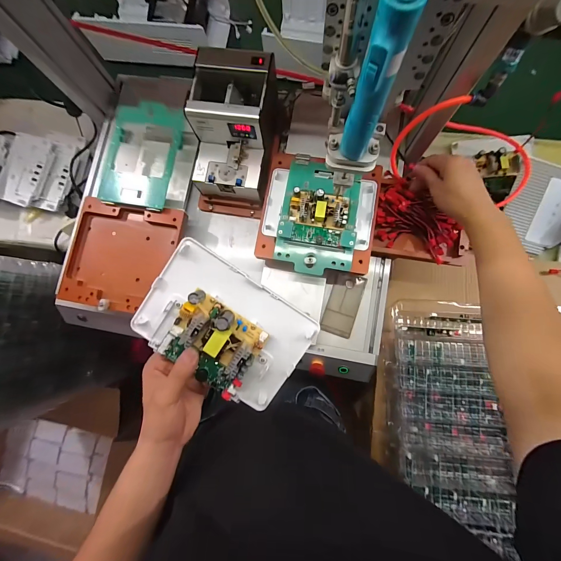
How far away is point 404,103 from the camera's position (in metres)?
0.570

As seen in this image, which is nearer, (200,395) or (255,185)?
(200,395)

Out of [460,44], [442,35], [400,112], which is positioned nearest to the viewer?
[442,35]

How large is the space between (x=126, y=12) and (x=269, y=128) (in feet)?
2.447

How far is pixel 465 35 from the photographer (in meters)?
0.340

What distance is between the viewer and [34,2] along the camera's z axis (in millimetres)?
432

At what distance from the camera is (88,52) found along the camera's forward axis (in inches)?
21.13

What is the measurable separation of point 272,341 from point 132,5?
110.1 centimetres

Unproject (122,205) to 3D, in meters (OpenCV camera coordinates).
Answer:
(-0.298, -0.142, 0.516)

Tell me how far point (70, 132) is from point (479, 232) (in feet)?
3.389

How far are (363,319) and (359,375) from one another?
106 millimetres

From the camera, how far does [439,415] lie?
1.551 ft

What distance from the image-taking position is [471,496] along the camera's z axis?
0.436m

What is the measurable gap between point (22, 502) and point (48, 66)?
166.2cm

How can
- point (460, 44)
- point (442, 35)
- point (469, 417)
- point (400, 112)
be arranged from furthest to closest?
point (400, 112)
point (469, 417)
point (460, 44)
point (442, 35)

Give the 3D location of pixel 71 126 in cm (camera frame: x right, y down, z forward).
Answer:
(-59.8, -44.1, 78.0)

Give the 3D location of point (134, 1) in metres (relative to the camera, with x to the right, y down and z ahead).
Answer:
(-0.432, -0.826, 0.809)

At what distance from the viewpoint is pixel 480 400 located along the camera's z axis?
1.544ft

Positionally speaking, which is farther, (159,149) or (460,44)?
(159,149)

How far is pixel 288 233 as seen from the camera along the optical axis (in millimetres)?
470

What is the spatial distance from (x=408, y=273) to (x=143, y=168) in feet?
2.042

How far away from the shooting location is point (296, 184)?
0.491 metres

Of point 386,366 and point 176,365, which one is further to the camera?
point 386,366
